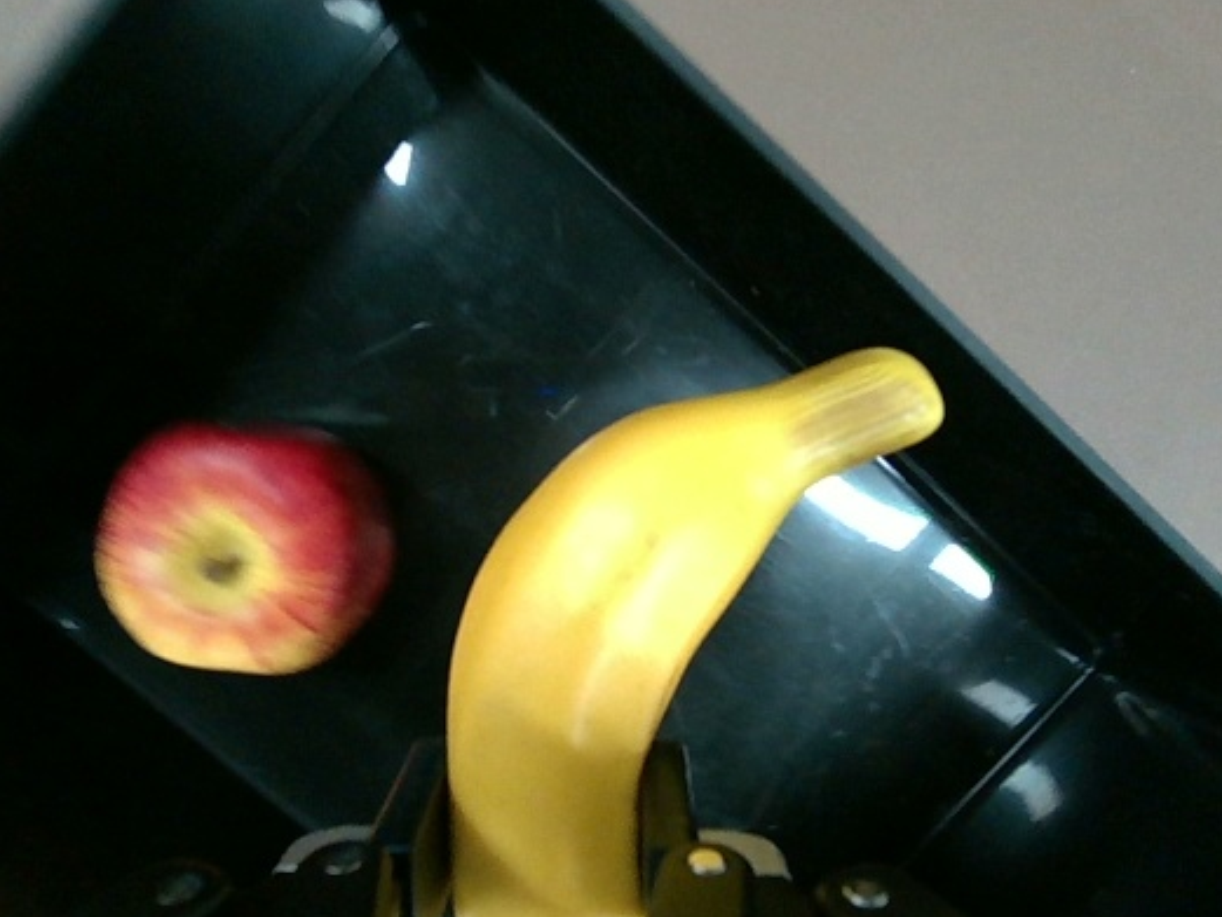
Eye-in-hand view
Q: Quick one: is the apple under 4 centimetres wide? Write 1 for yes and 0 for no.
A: 0
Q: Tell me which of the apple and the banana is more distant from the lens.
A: The apple.
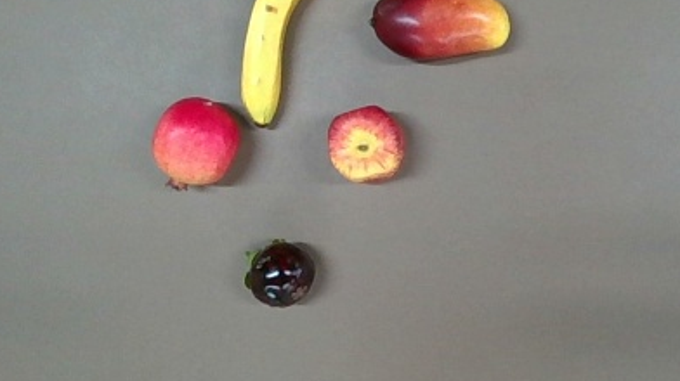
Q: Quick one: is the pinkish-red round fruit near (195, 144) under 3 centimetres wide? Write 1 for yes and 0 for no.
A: 0
